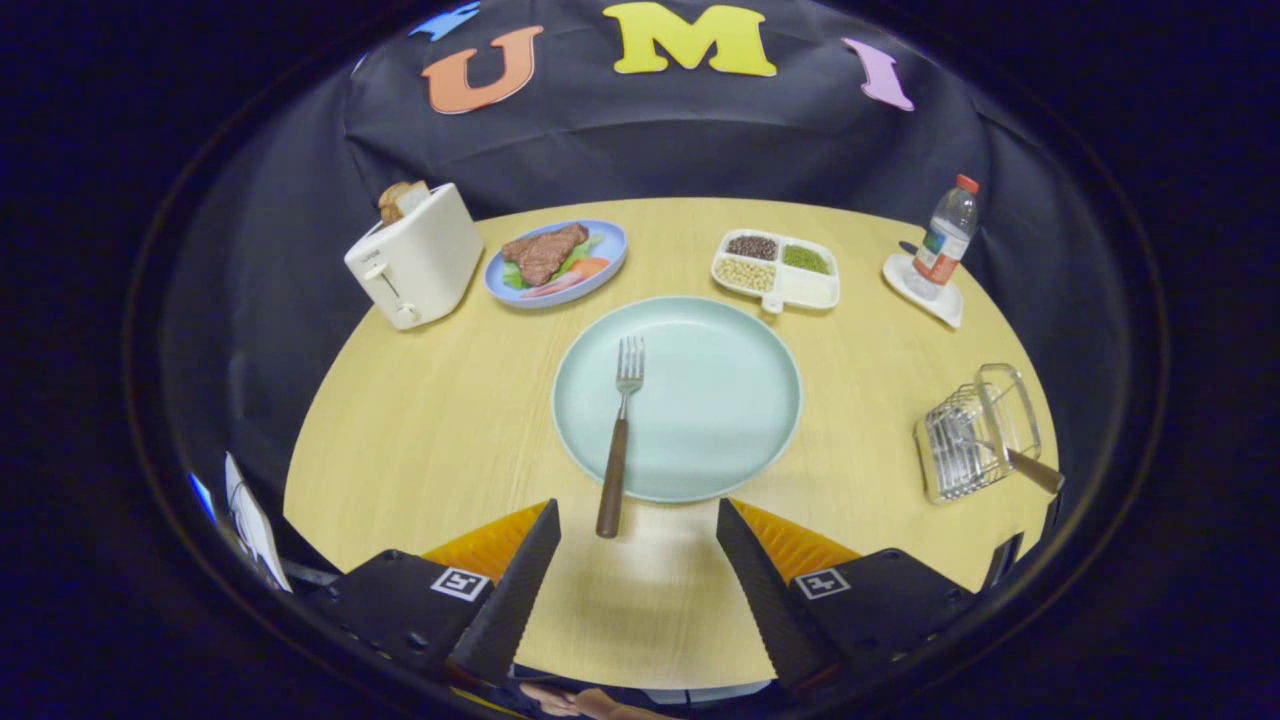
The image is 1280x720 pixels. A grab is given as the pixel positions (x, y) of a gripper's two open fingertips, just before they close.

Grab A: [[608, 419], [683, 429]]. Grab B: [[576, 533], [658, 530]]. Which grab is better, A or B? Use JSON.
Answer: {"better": "B", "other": "off_balance"}

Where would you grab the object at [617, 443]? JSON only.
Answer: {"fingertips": [[592, 486], [645, 487]]}

